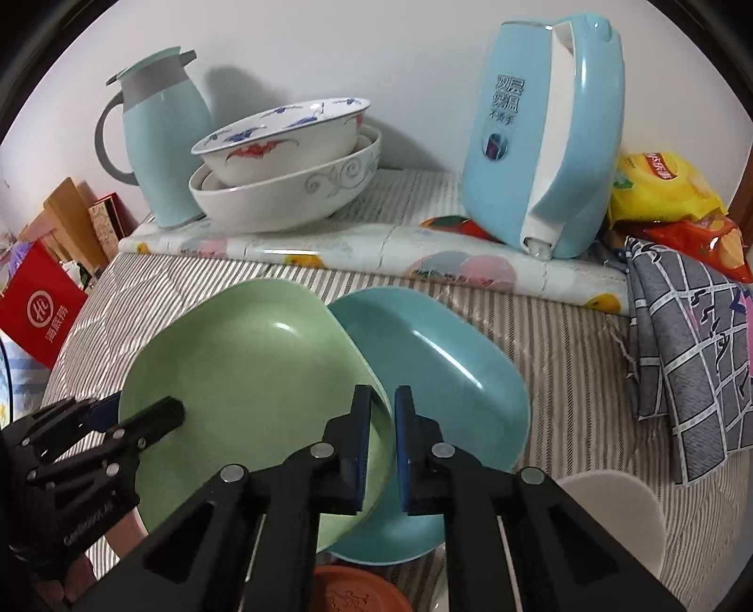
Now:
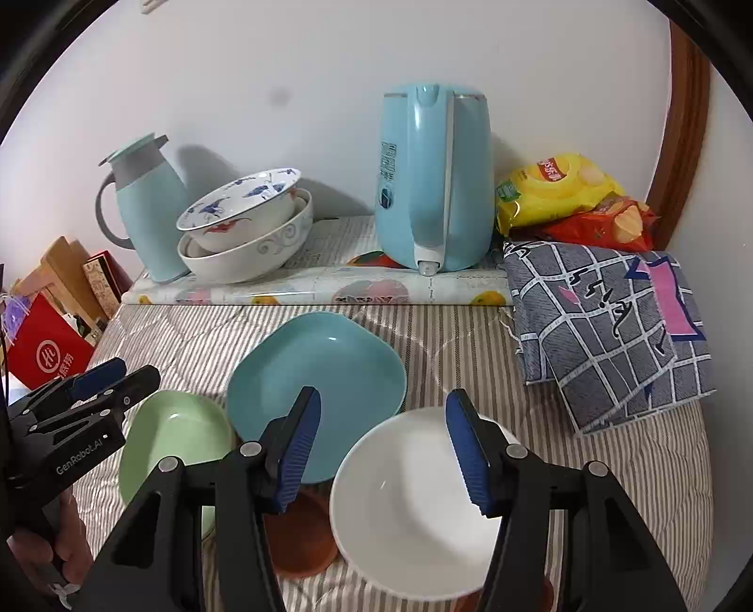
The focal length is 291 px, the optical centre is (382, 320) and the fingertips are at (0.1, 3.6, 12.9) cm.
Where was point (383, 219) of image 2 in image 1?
[483, 175]
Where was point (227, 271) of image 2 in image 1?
[254, 214]
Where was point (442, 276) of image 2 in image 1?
[558, 264]
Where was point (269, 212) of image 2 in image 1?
[327, 137]
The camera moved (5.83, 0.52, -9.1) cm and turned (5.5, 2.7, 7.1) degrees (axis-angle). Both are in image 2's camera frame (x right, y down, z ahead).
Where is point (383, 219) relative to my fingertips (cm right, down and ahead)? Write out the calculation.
Same point in image 1: (483, 175)
Lens distortion: too large to triangulate
Depth ~ 31.5 cm
Right of the camera ~ 0.1 cm
Down from the camera ~ -11.5 cm
Offset = (right, down, depth) - fingertips = (0.1, -11.5, 31.5) - (0.1, 3.6, 12.9) = (0.0, -15.1, 18.6) cm
If I closed now, would that point be between the fingertips? no
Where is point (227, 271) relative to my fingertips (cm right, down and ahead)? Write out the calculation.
Same point in image 1: (254, 214)
Lens distortion: too large to triangulate
Depth ~ 29.5 cm
Right of the camera ~ -17.8 cm
Down from the camera ~ -5.7 cm
Offset = (right, down, depth) - fingertips = (-17.8, -5.7, 29.5) - (0.1, 3.6, 12.9) = (-17.9, -9.3, 16.6) cm
If I closed now, would that point be between the fingertips? no
